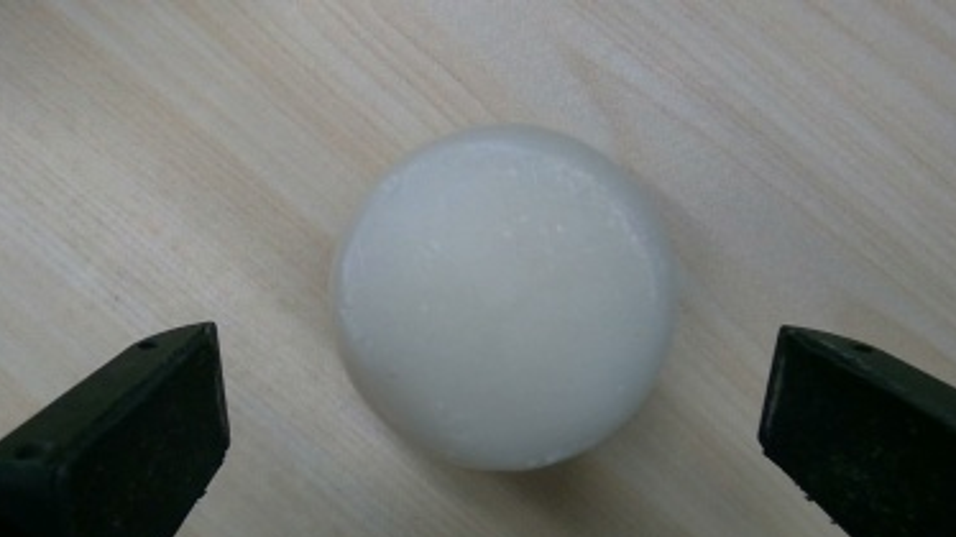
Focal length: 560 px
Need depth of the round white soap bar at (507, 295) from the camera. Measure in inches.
3.7 in

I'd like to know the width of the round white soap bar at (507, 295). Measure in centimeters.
5.8 cm

